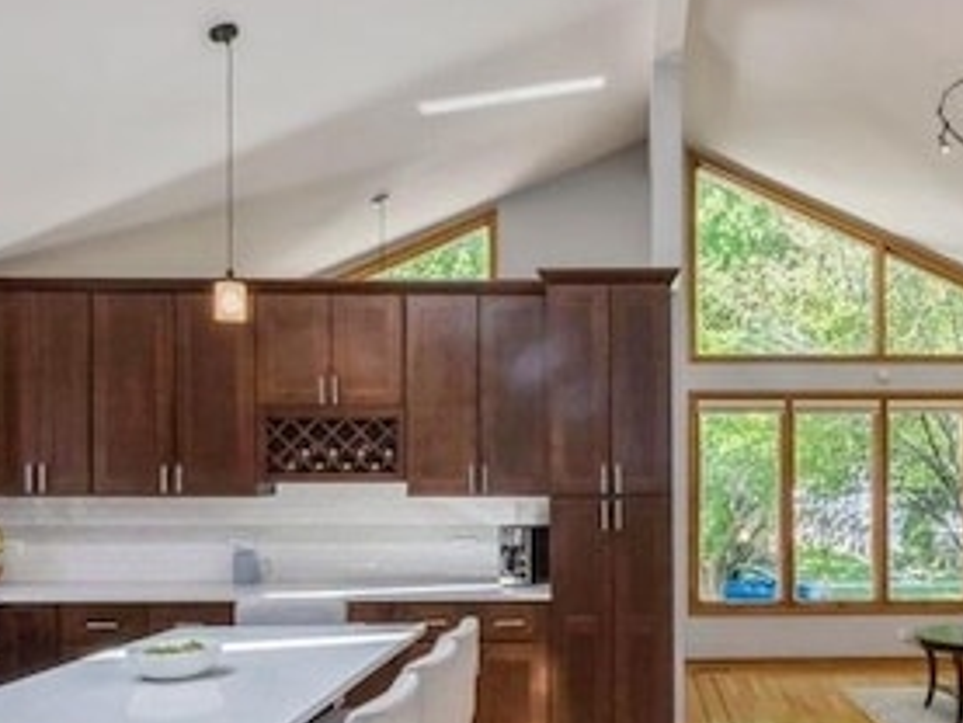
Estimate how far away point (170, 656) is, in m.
3.04
